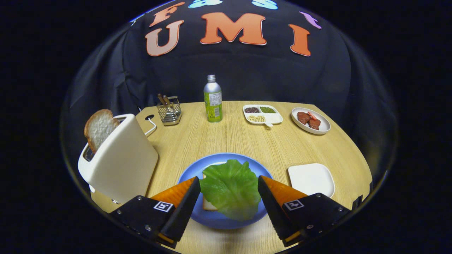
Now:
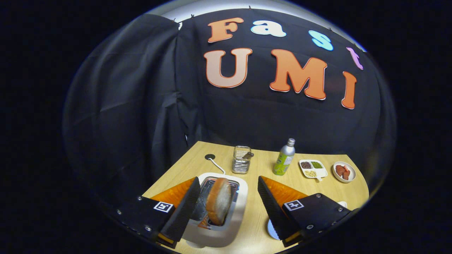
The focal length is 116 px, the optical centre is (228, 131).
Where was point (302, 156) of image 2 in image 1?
[249, 103]
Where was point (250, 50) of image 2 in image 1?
[182, 21]
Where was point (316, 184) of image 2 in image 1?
[266, 132]
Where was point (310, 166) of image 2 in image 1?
[258, 111]
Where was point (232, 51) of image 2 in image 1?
[167, 26]
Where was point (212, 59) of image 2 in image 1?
[151, 37]
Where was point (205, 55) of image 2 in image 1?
[146, 36]
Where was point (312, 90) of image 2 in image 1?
[248, 38]
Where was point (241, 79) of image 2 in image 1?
[173, 43]
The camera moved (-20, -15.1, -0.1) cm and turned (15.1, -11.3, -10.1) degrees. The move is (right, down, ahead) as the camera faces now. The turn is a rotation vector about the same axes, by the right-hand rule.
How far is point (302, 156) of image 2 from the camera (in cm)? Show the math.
Match in image 1: (249, 103)
Lens distortion: too large to triangulate
Depth ≈ 58.1 cm
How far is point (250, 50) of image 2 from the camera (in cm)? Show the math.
Match in image 1: (182, 21)
Lens distortion: too large to triangulate
Depth ≈ 51.7 cm
